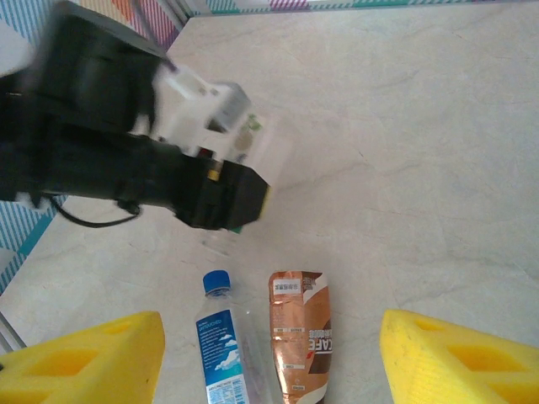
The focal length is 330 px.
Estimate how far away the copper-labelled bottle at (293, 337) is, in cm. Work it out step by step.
Actual span ≈ 5.6 cm
Edge pixels: (271, 338), (332, 336)
Span in pixels = sqrt((332 - 271)^2 + (338 - 336)^2) = 61 px
Depth = focal length * actual span / span in pixels = 330 * 5.6 / 61 = 30.3 cm
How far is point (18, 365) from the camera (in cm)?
6.3
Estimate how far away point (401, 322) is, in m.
0.079
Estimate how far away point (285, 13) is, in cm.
62.4
